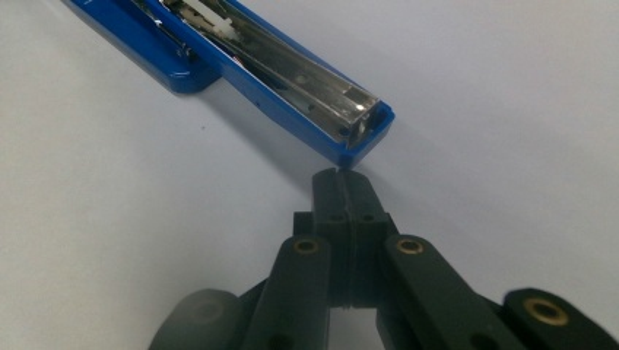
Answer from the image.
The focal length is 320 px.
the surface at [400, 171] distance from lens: 13.3 centimetres
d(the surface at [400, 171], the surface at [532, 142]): 6.4 centimetres
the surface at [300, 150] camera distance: 13.6 centimetres
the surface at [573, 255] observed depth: 12.1 centimetres
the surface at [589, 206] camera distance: 13.0 centimetres
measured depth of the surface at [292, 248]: 6.9 centimetres
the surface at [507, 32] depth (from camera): 17.2 centimetres
